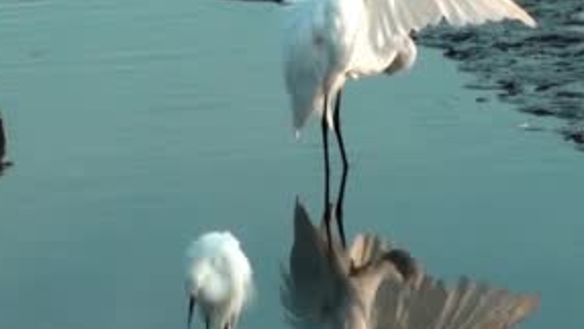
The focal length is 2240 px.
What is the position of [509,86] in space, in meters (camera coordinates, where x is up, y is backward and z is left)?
(0.43, -12.49, -1.20)

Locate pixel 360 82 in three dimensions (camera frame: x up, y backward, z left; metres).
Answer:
(0.47, -12.93, -0.39)

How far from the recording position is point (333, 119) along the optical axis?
11572 millimetres

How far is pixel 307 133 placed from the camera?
11892 millimetres

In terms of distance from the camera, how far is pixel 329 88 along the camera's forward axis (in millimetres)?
10916

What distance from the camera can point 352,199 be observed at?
1078 cm

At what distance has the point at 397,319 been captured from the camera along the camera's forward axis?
9.27m

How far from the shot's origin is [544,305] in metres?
9.05

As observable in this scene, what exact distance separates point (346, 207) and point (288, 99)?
1.08 metres

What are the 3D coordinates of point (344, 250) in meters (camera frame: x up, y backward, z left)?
(-0.39, -10.17, -0.24)

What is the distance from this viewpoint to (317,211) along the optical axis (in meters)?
10.6

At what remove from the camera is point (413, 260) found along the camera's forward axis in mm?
9734

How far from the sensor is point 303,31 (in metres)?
10.7
